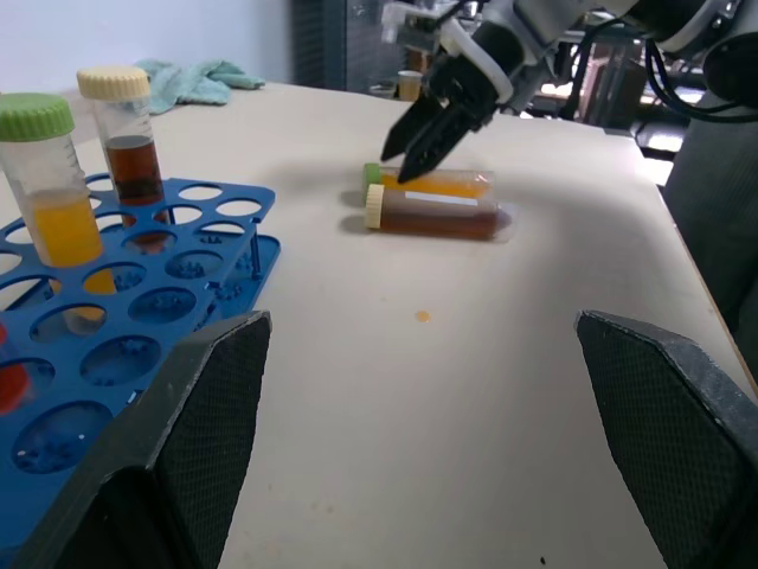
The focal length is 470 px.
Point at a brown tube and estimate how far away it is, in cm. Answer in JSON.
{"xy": [393, 210], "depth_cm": 36.4}
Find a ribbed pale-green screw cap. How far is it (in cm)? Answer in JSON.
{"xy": [32, 117], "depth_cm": 18.4}
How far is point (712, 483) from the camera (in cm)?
6.0
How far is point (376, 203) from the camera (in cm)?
35.8
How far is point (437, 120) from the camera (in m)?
0.376
